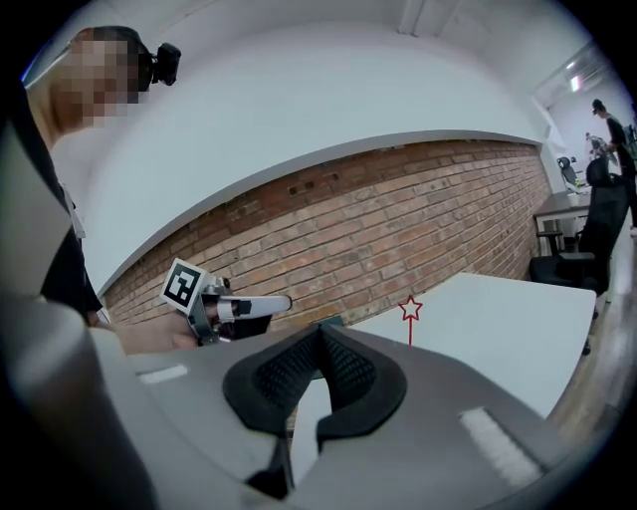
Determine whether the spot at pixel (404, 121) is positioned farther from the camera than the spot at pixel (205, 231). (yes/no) no
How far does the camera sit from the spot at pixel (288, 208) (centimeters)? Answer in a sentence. The spot at pixel (288, 208) sits about 60.7 cm away.
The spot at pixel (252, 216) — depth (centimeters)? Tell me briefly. Roughly 60.9 cm from the viewpoint.
